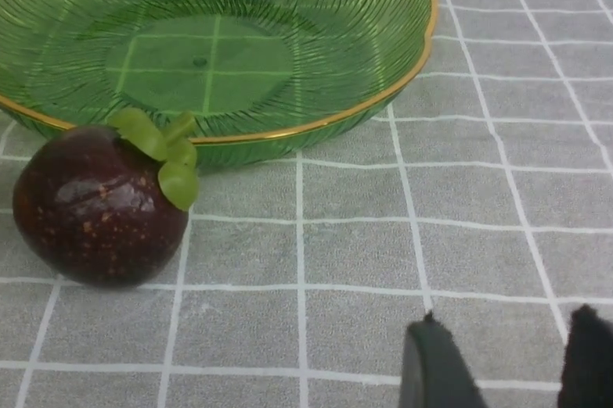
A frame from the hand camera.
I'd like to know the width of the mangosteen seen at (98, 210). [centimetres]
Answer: 6.4
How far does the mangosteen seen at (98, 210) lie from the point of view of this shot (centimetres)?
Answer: 24.7
